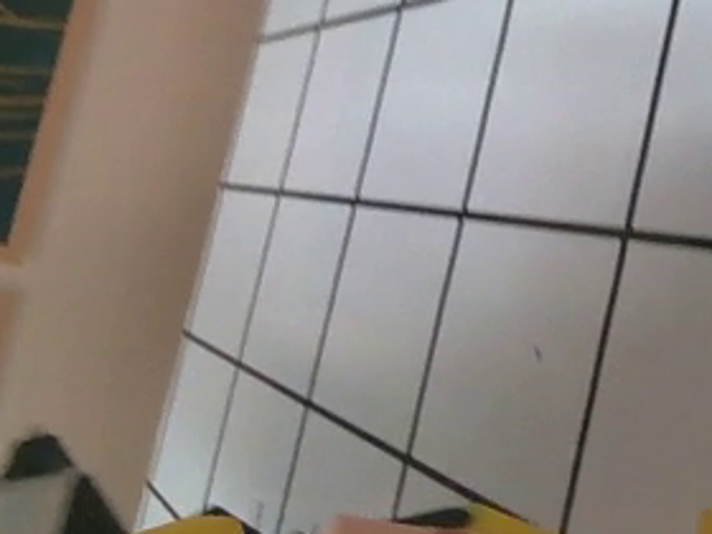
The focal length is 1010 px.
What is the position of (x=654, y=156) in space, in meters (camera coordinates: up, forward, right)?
(0.035, 0.312, 0.095)

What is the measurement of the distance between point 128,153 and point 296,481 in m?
0.32

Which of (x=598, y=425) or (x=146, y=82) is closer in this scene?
(x=598, y=425)

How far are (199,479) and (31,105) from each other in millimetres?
279

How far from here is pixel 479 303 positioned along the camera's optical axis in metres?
0.38

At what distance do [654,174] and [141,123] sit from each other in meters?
0.48

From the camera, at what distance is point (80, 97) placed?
701 millimetres

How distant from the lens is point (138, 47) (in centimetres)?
71.2

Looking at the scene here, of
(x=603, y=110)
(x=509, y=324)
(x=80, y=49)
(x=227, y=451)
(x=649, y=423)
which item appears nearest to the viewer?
(x=649, y=423)

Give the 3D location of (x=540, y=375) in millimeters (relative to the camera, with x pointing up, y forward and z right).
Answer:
(-37, 343, 63)

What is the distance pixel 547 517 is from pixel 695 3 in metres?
0.17

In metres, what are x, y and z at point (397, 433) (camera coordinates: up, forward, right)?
(-0.068, 0.417, 0.018)

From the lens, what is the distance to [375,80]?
0.50m

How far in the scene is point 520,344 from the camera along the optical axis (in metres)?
0.36

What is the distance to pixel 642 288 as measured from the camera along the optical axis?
0.31 metres

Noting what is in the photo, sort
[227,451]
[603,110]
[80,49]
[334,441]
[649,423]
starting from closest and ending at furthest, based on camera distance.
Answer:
[649,423]
[603,110]
[334,441]
[227,451]
[80,49]

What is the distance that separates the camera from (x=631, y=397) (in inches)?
11.86

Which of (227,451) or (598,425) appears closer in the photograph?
(598,425)

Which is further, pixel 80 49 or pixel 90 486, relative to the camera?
pixel 80 49

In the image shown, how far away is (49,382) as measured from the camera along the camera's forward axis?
712 mm

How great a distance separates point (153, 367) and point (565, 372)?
0.43 metres

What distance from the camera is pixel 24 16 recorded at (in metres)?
0.68

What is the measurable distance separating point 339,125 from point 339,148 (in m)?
0.01
